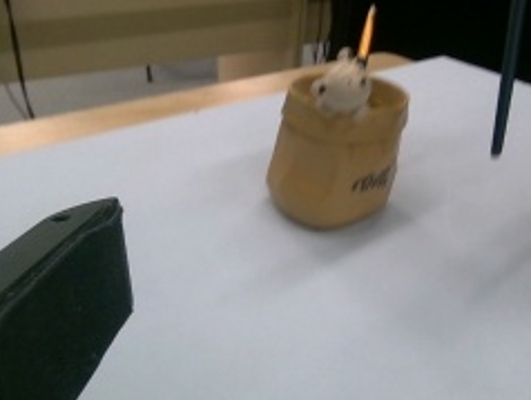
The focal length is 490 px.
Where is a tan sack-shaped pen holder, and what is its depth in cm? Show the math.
Location: (331, 170)
Edges: (277, 139), (395, 163)
Apparent size = sqrt((395 - 277)**2 + (163 - 139)**2) = 120 px
Physical size ~ 7.4 cm
Distance from the camera = focal length * physical size / apparent size = 490 * 7.4 / 120 = 30.2 cm
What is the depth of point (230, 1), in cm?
170.5
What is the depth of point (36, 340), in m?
0.065
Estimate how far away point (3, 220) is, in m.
0.282
